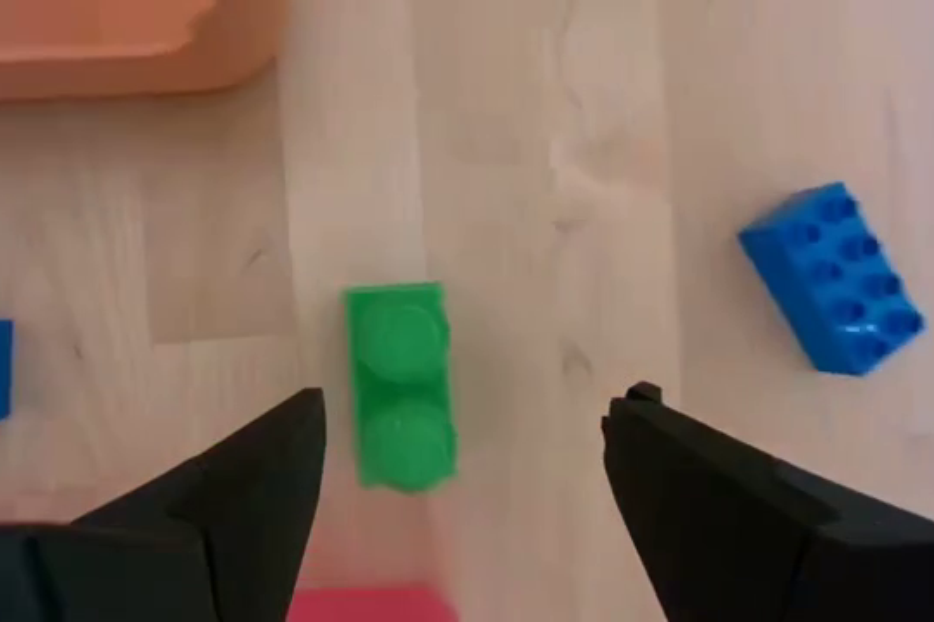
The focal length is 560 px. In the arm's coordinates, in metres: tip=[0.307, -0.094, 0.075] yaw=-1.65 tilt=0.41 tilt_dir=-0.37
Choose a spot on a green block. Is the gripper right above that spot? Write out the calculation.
Green block: at (402, 384)
Where the gripper would land: (421, 384)
Offset right in the picture ≈ -0.006 m
Offset up in the picture ≈ 0.000 m
Picture right, in the arm's axes = (cos(yaw), sin(yaw)) = (cos(-1.65), sin(-1.65)) = (-0.079, -0.997)
Picture up, in the arm's axes = (-sin(yaw), cos(yaw)) = (0.997, -0.079)
Move = offset right × picture right + offset up × picture up = -0.006 × (-0.079, -0.997) + 0.000 × (0.997, -0.079) = (0.000, 0.006) m
Goal = tip + move = (0.307, -0.094) + (0.000, 0.006) = (0.307, -0.088) m
Length of the move = √(0.000² + 0.006²) = 0.006 m
Lined up (within 0.02 m)? 0.006 < 0.02, so yes
